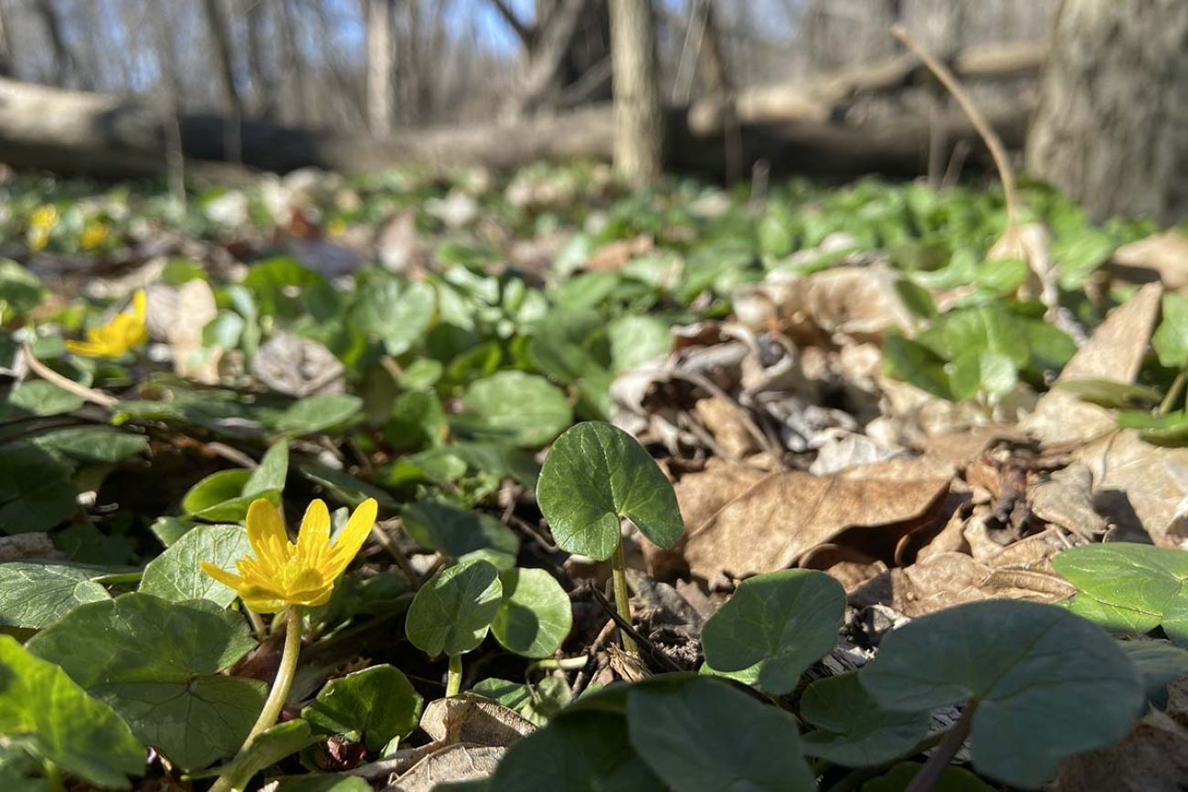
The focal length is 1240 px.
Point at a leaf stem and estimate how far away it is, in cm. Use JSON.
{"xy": [622, 596], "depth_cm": 24.0}
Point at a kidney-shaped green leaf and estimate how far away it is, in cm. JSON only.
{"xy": [161, 670], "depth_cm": 21.5}
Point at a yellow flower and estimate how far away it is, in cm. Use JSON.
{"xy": [290, 559], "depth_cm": 22.4}
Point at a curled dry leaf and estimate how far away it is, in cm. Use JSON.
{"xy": [795, 515], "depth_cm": 29.0}
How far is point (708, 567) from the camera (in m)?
0.286
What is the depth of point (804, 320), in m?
0.409
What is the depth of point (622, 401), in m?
0.350
